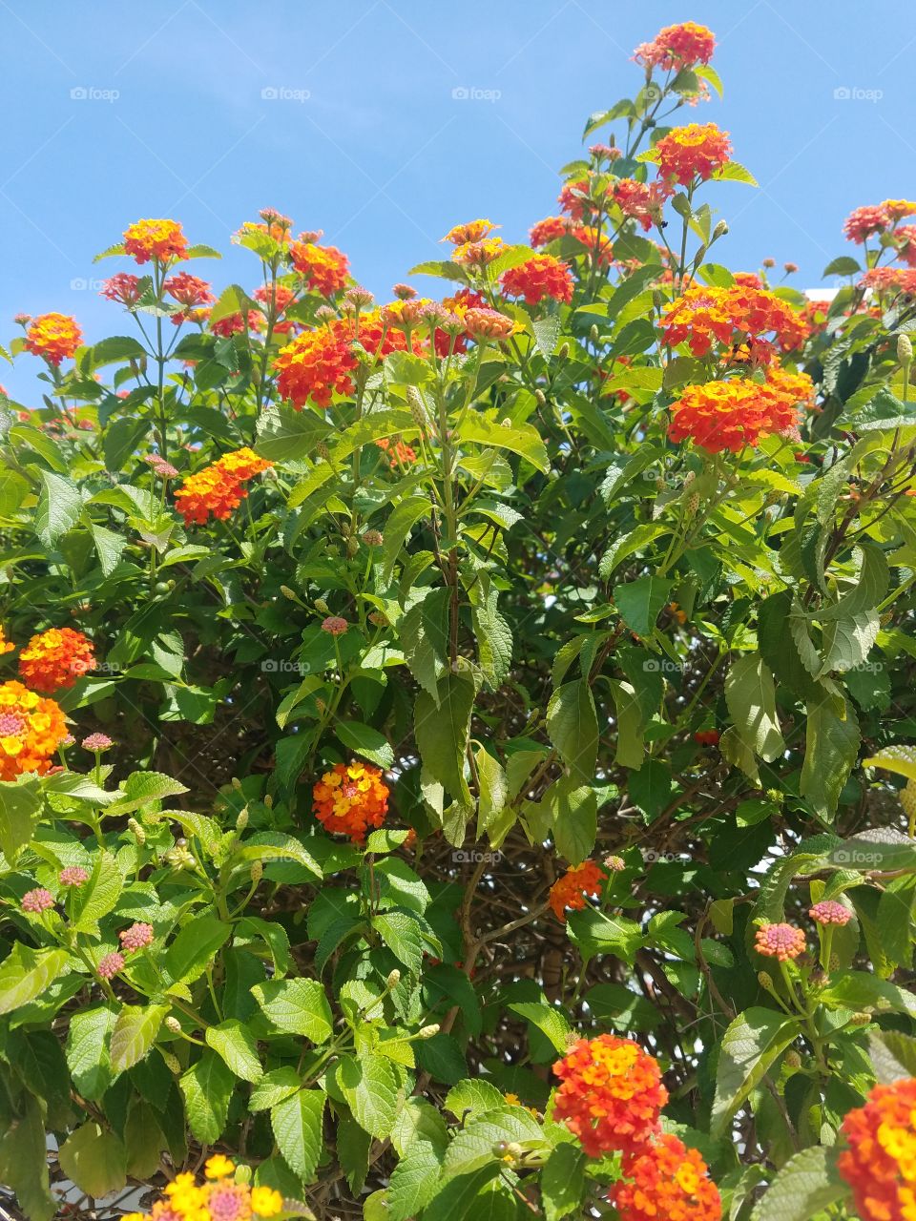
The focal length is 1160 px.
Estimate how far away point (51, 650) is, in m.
0.494
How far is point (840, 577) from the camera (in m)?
0.451
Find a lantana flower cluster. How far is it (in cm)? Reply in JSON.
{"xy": [218, 486], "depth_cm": 52.3}
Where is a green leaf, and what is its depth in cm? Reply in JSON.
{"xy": [746, 1060], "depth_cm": 37.1}
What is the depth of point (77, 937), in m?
0.423
